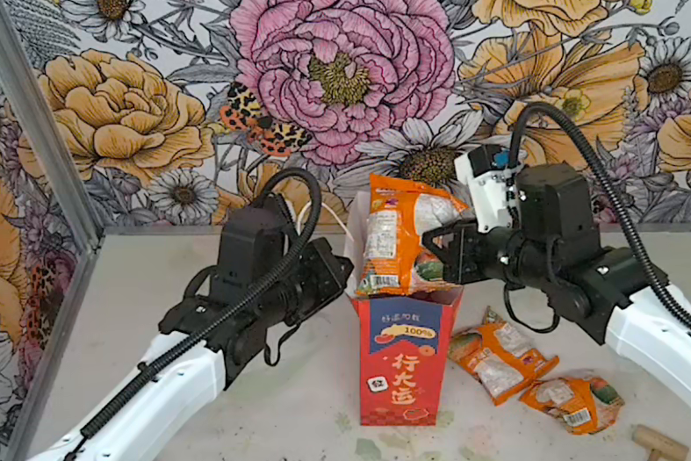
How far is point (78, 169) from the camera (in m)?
1.17
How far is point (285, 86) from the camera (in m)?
1.05
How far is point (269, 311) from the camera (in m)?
0.68
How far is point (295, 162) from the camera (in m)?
1.17
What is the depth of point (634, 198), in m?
1.24
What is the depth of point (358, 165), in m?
1.17
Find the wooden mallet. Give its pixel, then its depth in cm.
(660, 445), 94.2 cm
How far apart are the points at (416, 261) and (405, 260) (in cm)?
1.9
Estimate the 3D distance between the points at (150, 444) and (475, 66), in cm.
76.0
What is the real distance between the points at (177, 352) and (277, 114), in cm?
63.6
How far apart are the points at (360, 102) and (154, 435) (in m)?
0.71
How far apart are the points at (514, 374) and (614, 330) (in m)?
0.43
